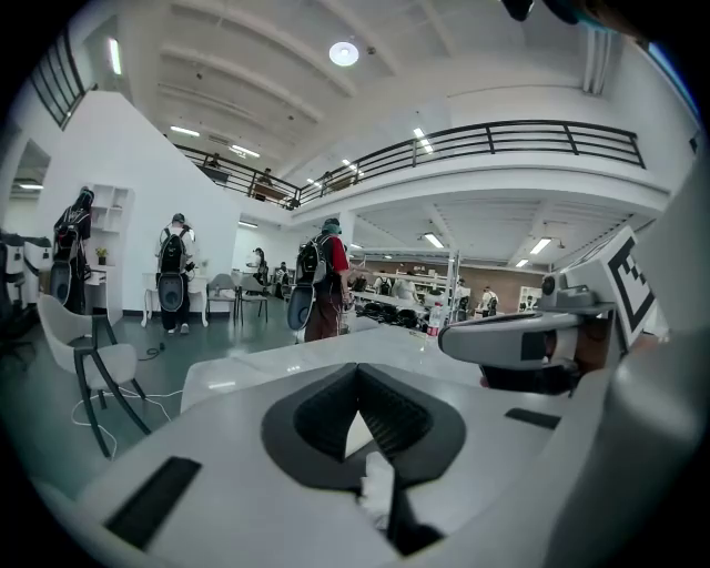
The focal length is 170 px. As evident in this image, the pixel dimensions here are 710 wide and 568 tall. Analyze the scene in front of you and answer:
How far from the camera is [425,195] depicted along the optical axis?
7.110 feet

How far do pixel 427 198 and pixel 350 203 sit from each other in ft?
4.949

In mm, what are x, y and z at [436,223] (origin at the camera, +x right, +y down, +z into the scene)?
(1789, -1306, 3339)

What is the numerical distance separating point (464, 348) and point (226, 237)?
10.927 feet

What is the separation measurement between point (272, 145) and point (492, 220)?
7.038m

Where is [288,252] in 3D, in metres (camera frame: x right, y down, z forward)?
(-2.155, -1.008, 5.228)

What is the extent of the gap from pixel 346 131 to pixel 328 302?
14.913ft

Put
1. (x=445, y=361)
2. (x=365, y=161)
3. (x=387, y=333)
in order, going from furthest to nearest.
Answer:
1. (x=365, y=161)
2. (x=387, y=333)
3. (x=445, y=361)

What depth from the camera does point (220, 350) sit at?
4.941 ft

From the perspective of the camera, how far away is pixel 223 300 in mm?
2178

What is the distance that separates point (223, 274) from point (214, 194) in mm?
1365

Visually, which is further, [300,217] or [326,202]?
[300,217]

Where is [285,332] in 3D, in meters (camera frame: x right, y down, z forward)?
(-1.096, 0.783, 2.488)

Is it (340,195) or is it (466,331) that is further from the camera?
(340,195)

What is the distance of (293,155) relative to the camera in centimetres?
497.4

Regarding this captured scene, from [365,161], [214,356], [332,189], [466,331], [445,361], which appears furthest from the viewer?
[332,189]

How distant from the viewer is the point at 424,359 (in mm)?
639

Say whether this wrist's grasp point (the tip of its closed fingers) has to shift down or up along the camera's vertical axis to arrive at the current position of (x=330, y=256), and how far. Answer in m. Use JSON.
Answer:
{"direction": "up", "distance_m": 0.296}

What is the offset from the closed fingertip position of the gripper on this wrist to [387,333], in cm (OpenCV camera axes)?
(19.0, 24.9, 86.0)

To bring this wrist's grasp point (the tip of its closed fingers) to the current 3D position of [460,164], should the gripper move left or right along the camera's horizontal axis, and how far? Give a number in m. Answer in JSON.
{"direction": "right", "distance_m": 1.390}

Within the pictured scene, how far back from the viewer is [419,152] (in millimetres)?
2376

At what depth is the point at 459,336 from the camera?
112mm

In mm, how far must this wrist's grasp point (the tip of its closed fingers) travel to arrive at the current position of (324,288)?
1437

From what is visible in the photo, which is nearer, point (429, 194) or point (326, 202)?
point (429, 194)

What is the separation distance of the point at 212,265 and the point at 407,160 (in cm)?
382.1

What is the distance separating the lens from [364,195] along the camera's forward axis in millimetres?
2871

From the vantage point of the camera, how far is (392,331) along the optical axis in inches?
40.31
